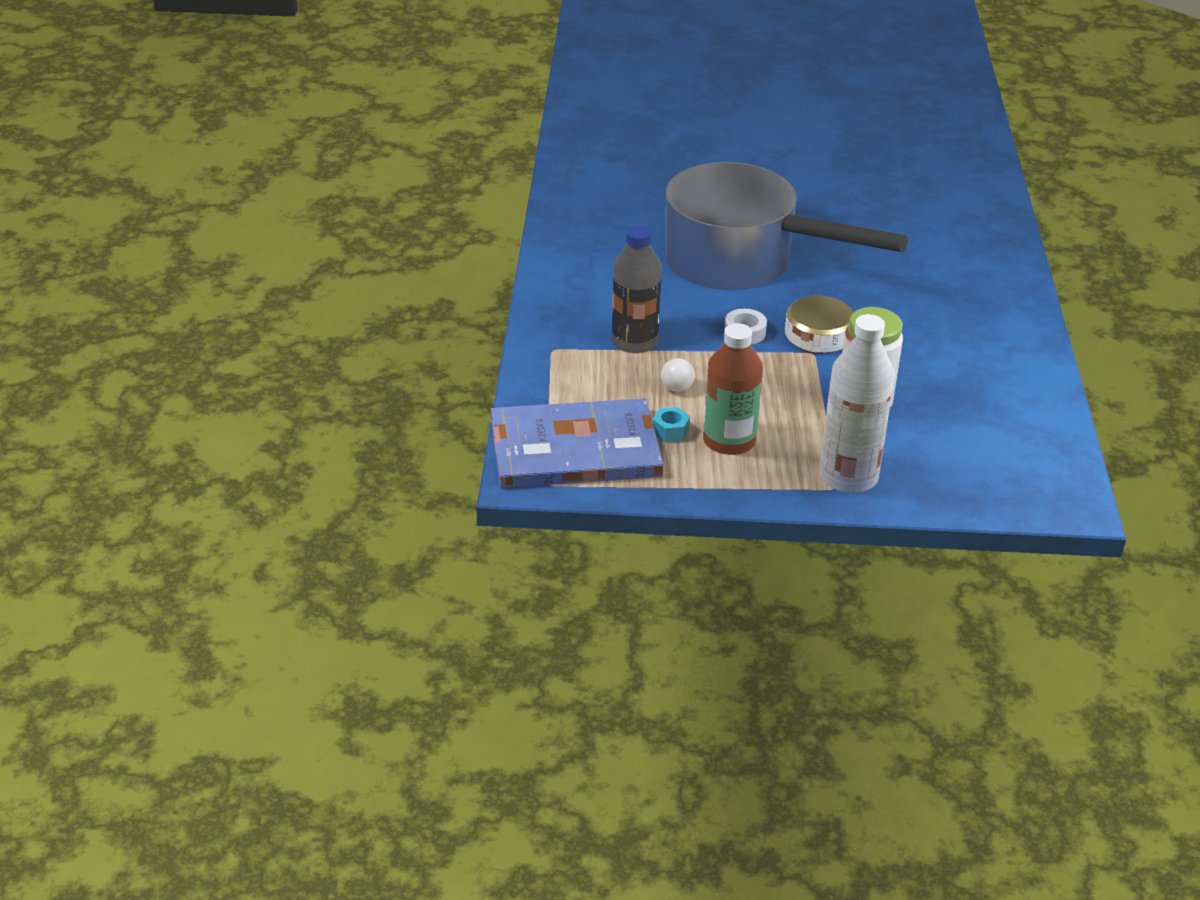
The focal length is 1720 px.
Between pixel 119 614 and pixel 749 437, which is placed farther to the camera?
pixel 119 614

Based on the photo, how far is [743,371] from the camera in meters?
1.893

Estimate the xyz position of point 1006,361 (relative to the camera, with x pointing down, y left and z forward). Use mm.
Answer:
(-109, -501, 2114)

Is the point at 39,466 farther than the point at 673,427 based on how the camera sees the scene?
Yes

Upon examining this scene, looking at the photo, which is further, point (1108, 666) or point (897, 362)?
point (1108, 666)

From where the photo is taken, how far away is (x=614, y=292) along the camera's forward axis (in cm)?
207.9

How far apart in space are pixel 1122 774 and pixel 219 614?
1.427 meters

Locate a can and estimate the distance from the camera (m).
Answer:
(817, 324), 2.107 m

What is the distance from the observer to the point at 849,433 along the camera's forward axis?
1861 mm

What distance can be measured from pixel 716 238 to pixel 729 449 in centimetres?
35.0

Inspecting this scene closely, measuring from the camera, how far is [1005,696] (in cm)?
266.9

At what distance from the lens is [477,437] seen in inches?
124.12

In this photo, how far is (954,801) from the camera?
2503mm

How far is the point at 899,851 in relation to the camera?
7.973ft

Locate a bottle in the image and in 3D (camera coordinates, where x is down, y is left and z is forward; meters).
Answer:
(636, 293), at (-0.188, -0.044, 2.057)

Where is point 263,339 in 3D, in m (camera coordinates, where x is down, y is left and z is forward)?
(-0.218, 0.664, 3.384)

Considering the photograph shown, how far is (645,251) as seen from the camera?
2.040 metres

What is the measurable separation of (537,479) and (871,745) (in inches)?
36.56

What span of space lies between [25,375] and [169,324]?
29.8cm
